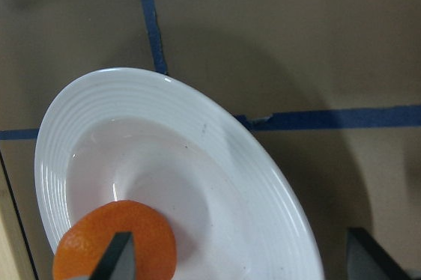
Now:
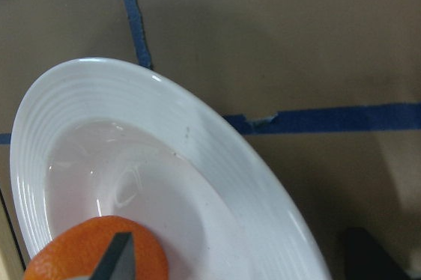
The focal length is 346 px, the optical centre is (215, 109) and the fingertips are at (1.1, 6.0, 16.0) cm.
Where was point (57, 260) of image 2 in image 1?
[88, 234]
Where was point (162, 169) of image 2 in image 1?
[174, 159]
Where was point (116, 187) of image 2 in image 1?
[130, 176]
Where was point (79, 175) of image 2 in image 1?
[98, 166]
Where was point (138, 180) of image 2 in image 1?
[151, 168]
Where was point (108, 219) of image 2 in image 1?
[126, 203]
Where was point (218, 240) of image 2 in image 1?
[221, 217]
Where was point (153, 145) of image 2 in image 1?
[167, 139]
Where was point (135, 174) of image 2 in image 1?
[148, 164]
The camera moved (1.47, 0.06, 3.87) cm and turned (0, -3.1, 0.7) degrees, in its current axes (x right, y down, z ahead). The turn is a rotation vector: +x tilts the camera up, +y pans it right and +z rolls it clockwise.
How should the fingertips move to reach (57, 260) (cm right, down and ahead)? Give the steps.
In image 1: (88, 234)
Lens distortion: small
With the camera's turn undone = (88, 234) rotated by (0, 3.1, -0.7) degrees = (110, 233)
Disparity in x = 110 - 57 = 53 px
Pixels from centre = 110 - 215 = -105 px
Depth = (focal length * move right - pixels from centre * move ahead) / disparity = (346 * 1.47 - (-105) * 3.87) / 53 = (508.62 - (-406.35)) / 53 = 914.97 / 53 = 17.3 cm
Right of the camera = (x - centre x) * depth / focal length = (57 - 215) * 17.3 / 346 = -7.9 cm
Down from the camera = (y - centre y) * depth / focal length = (260 - 109) * 17.3 / 346 = 7.6 cm
Offset = (right, down, depth) - fingertips = (-7.9, 7.6, 17.3) - (1.1, 6.0, 16.0) = (-9.0, 1.6, 1.3) cm
Is that point where the fingertips would close? no
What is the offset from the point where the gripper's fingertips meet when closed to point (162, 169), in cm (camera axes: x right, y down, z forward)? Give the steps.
In image 1: (174, 159)
Lens distortion: small
With the camera's turn undone = (174, 159) rotated by (0, 3.1, -0.7) degrees = (193, 159)
Disparity in x = 193 - 162 = 31 px
Pixels from centre = 193 - 215 = -22 px
Depth = (focal length * move right - pixels from centre * move ahead) / disparity = (346 * 1.47 - (-22) * 3.87) / 31 = (508.62 - (-85.14)) / 31 = 593.76 / 31 = 19.2 cm
Right of the camera = (x - centre x) * depth / focal length = (162 - 215) * 19.2 / 346 = -2.9 cm
Down from the camera = (y - centre y) * depth / focal length = (169 - 109) * 19.2 / 346 = 3.3 cm
Offset = (right, down, depth) - fingertips = (-2.9, 3.3, 19.2) - (1.1, 6.0, 16.0) = (-4.0, -2.7, 3.2) cm
Is that point where the fingertips would close? no
